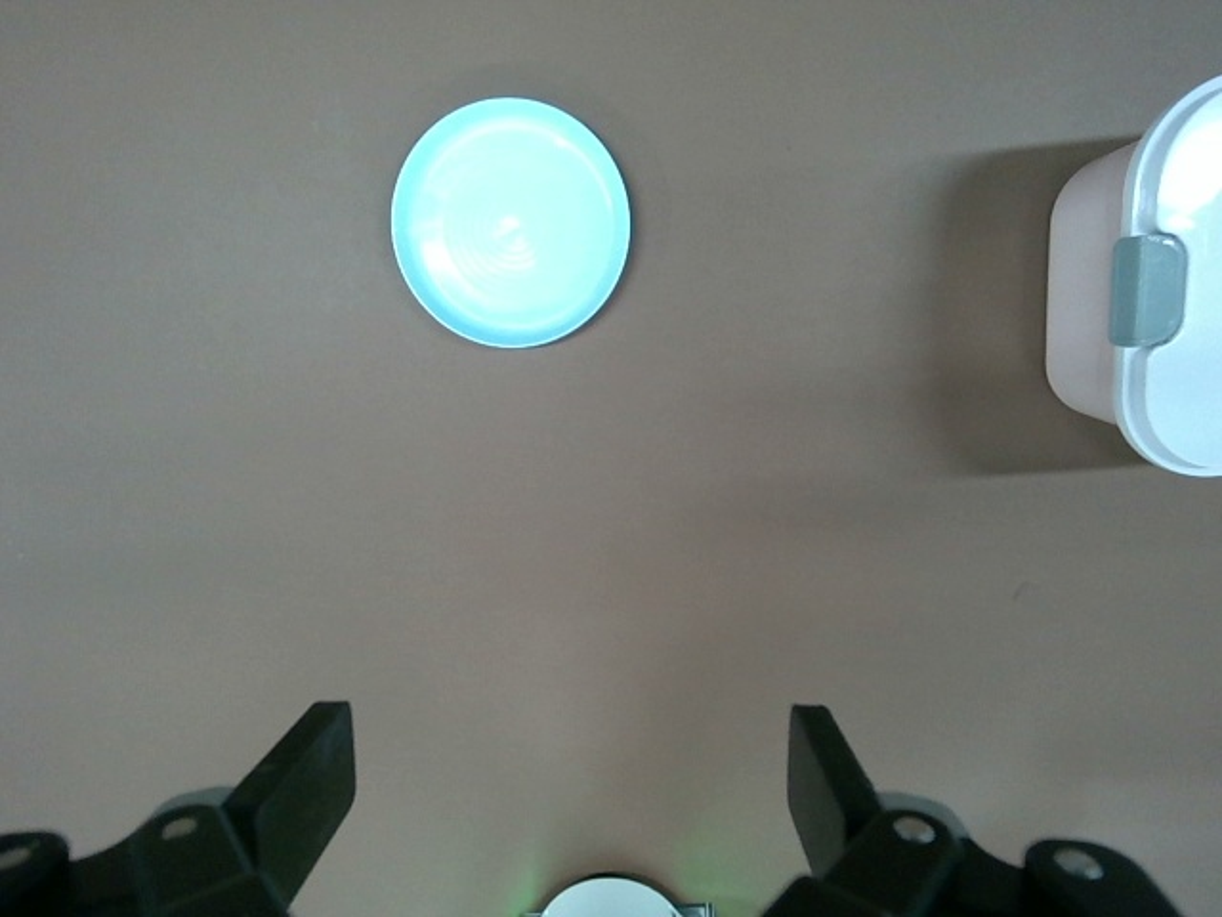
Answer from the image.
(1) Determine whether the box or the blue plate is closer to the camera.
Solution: box
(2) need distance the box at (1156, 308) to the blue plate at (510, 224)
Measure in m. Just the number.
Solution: 0.440
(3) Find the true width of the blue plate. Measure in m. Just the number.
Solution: 0.187
